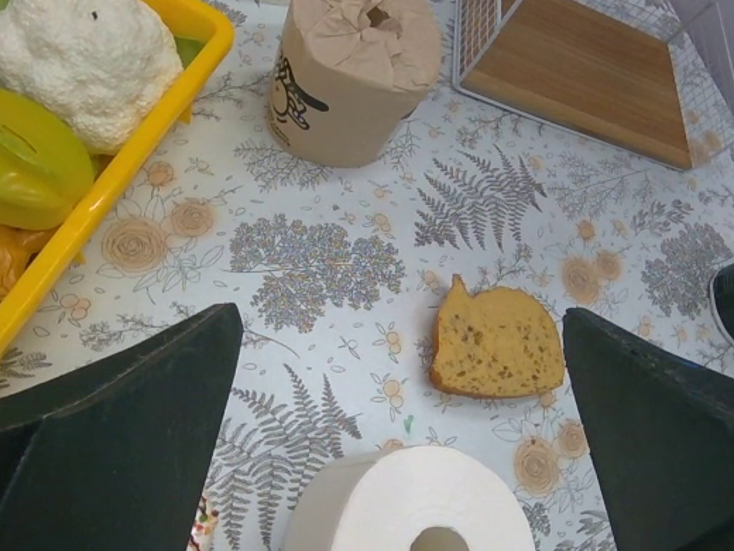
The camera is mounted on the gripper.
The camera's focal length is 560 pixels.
Would shifting the gripper to the left, as the camera sees it, shrink its sideways misalignment with the cauliflower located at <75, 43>?
a: no b: yes
Answer:
b
Should the camera pan right to bring the cauliflower to the centre of the shot?
a: yes b: no
Answer:
b
Would the yellow tray located at <185, 14> sit on the left once the photo is rotated through 180 degrees?
a: no b: yes
Answer:
a
